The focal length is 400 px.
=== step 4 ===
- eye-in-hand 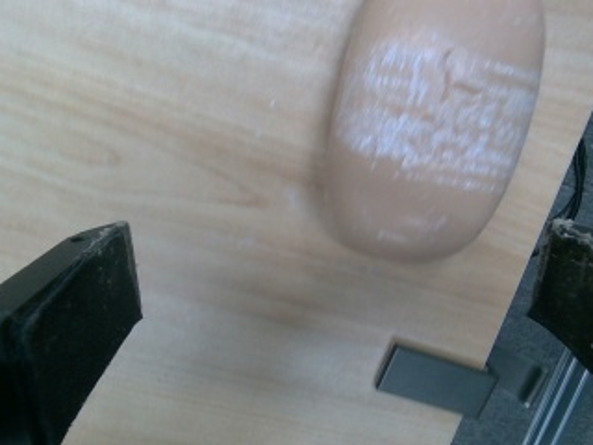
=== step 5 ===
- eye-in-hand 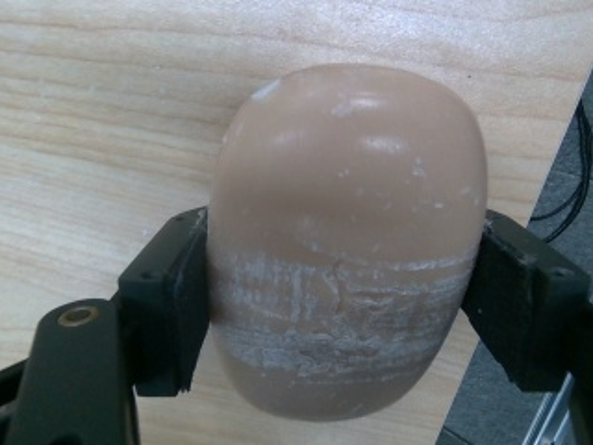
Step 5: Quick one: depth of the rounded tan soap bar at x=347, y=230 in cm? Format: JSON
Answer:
{"value_cm": 7.0}
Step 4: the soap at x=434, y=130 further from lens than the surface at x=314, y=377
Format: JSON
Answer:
{"value": false}
